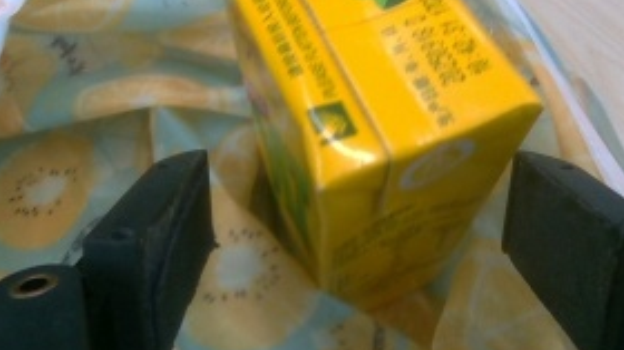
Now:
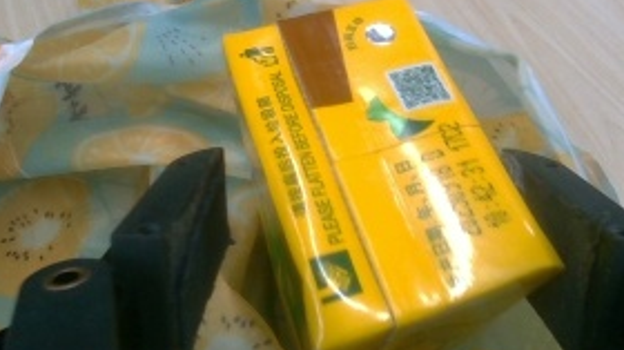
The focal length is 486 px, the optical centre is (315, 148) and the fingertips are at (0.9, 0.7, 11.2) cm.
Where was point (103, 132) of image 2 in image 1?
[102, 82]
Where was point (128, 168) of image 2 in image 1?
[128, 115]
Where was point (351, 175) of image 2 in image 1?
[340, 41]
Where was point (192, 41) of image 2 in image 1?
out of view
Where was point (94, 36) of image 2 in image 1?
out of view
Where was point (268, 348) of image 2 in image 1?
[276, 255]
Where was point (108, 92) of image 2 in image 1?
[103, 48]
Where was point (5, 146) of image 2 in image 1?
[7, 102]
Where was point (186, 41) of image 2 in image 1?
out of view
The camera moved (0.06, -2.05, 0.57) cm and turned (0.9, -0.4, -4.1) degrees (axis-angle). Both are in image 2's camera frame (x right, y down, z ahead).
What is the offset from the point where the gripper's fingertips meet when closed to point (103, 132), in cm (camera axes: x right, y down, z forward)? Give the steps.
In image 1: (102, 82)
Lens distortion: small
Corrected for the turn = (102, 82) rotated by (-0.9, 0.4, 4.1) degrees = (111, 75)
Disparity in y = 75 − 132 = -57 px
Pixels from centre = 75 − 148 = -73 px
Depth = (focal length × move down − pixels from centre × move ahead) / disparity = (486 × (-2.05) − (-73) × 0.57) / (-57) = (-996.3 − (-41.61)) / (-57) = -954.69 / (-57) = 16.7 cm
Right of the camera = (x − centre x) × depth / focal length = (103 − 315) × 16.7 / 486 = -7.3 cm
Down from the camera = (y − centre y) × depth / focal length = (132 − 148) × 16.7 / 486 = -0.5 cm
From the fingertips = (right, down, depth) − fingertips = (-7.3, -0.5, 16.7) − (0.9, 0.7, 11.2) = (-8.2, -1.2, 5.5) cm
If I closed now, would that point be between the fingertips? no
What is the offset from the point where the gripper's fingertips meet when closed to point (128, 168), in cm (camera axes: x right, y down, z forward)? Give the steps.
In image 1: (128, 115)
Lens distortion: small
Corrected for the turn = (128, 115) rotated by (-0.9, 0.4, 4.1) degrees = (135, 110)
Disparity in y = 110 − 168 = -58 px
Pixels from centre = 110 − 148 = -38 px
Depth = (focal length × move down − pixels from centre × move ahead) / disparity = (486 × (-2.05) − (-38) × 0.57) / (-58) = (-996.3 − (-21.66)) / (-58) = -974.64 / (-58) = 16.8 cm
Right of the camera = (x − centre x) × depth / focal length = (128 − 315) × 16.8 / 486 = -6.5 cm
Down from the camera = (y − centre y) × depth / focal length = (168 − 148) × 16.8 / 486 = 0.7 cm
From the fingertips = (right, down, depth) − fingertips = (-6.5, 0.7, 16.8) − (0.9, 0.7, 11.2) = (-7.4, 0.0, 5.6) cm
If I closed now, would that point be between the fingertips? no
